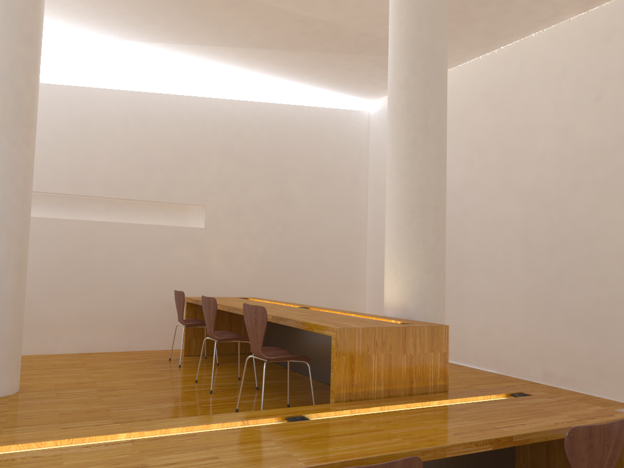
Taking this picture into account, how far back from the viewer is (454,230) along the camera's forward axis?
5.75m

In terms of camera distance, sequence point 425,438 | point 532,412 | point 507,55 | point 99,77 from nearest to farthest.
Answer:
point 425,438 → point 532,412 → point 507,55 → point 99,77

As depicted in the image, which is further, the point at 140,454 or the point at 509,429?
the point at 509,429

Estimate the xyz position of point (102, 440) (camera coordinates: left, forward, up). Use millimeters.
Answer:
(823, 2125, -814)

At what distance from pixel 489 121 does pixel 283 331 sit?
114 inches

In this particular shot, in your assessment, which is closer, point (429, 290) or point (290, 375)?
point (429, 290)

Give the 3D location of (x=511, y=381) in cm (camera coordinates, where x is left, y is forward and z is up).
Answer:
(-175, 473, -129)

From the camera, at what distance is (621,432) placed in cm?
223

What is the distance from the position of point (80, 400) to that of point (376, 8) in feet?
12.7

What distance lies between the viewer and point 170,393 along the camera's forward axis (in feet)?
12.7

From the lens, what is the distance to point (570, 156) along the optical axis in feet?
14.9

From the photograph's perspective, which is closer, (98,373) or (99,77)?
(98,373)

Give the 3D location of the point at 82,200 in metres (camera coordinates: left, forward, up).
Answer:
(2.50, 5.88, 0.36)

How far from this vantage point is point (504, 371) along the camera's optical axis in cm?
503

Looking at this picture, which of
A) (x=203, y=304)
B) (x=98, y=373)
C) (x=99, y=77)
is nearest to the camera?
(x=203, y=304)

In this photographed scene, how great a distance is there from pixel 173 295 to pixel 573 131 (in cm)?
433

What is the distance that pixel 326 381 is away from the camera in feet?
14.3

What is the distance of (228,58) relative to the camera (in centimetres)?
594

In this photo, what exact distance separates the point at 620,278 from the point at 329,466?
10.5ft

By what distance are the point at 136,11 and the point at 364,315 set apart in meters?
3.48

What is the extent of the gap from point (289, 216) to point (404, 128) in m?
3.19

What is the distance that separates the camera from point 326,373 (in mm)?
4356

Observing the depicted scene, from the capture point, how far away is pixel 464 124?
5.71m
